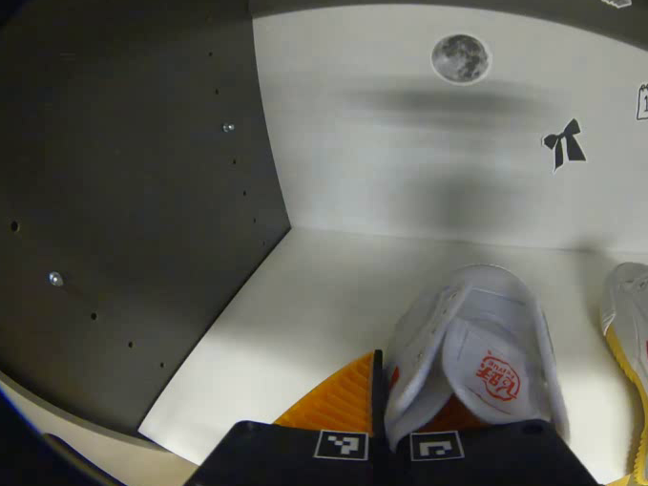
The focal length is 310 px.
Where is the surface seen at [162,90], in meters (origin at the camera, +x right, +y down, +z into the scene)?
(-0.101, -0.093, 0.138)

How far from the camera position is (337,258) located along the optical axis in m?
0.279

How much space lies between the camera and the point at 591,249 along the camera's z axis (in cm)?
24.0

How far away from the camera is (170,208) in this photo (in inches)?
6.72

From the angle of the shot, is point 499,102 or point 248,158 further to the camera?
point 248,158

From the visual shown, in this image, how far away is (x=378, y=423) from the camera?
0.271 ft

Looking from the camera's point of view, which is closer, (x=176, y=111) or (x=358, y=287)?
(x=176, y=111)

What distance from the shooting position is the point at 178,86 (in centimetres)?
14.8

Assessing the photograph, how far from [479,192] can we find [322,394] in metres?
0.226

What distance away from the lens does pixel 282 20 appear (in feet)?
0.568

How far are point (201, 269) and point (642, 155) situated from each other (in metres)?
0.379

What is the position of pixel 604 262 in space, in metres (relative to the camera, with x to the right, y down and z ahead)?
(0.291, 0.032, 0.221)

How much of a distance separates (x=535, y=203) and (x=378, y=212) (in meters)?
0.152

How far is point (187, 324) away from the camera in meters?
0.190

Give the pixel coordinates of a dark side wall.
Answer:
(108, 188)

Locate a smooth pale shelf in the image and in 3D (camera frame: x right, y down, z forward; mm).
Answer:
[289, 303], at (-28, 53, 233)

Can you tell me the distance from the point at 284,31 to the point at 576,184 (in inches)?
11.40

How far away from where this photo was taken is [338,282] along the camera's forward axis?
0.828ft

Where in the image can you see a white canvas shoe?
(475,355)

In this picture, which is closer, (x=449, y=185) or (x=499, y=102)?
(x=499, y=102)
